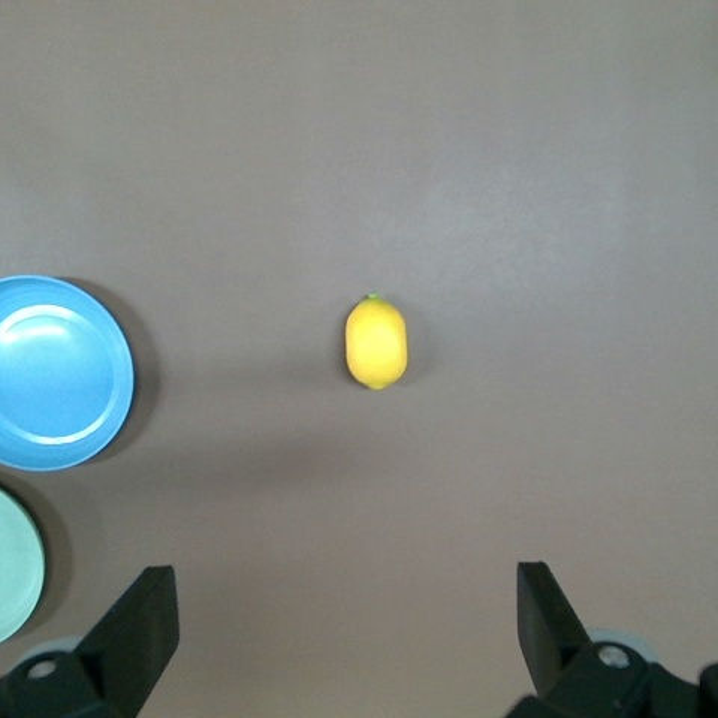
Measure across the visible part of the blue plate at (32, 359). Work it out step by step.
Real size ≈ 20.0 cm
Edges: (34, 277), (34, 470)
Size in the image = 470 - 277 = 193 px
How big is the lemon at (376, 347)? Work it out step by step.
Real size ≈ 8.8 cm
Edges: (376, 296), (376, 388)
Size in the image = 388 - 296 = 92 px
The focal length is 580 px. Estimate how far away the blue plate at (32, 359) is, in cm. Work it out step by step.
Depth = focal length * real size / size in the image = 580 * 20.0 / 193 = 60.1 cm
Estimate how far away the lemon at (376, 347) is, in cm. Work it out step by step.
Depth = focal length * real size / size in the image = 580 * 8.8 / 92 = 55.5 cm
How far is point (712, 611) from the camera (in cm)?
63.3
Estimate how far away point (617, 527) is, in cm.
62.3
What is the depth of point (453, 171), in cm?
58.3
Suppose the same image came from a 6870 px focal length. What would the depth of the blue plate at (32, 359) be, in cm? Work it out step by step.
Depth = focal length * real size / size in the image = 6870 * 20.0 / 193 = 711.9 cm
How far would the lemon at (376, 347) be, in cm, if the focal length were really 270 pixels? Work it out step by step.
Depth = focal length * real size / size in the image = 270 * 8.8 / 92 = 25.8 cm
